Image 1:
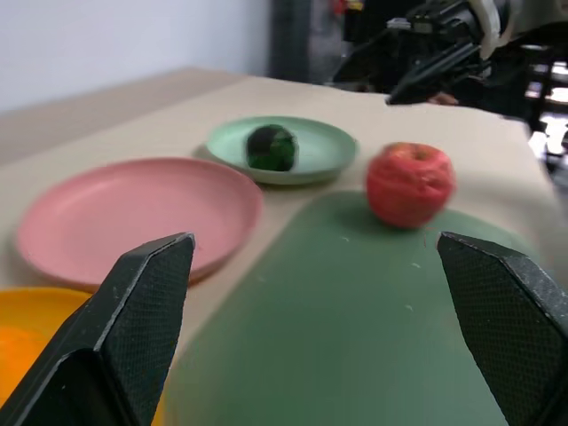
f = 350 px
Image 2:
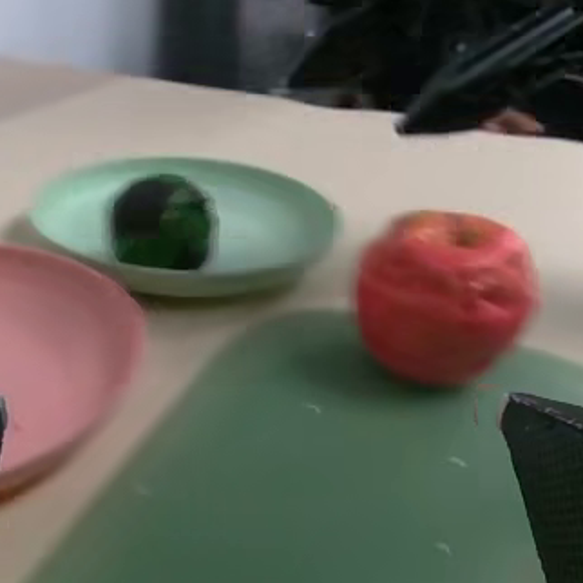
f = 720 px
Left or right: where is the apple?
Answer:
right
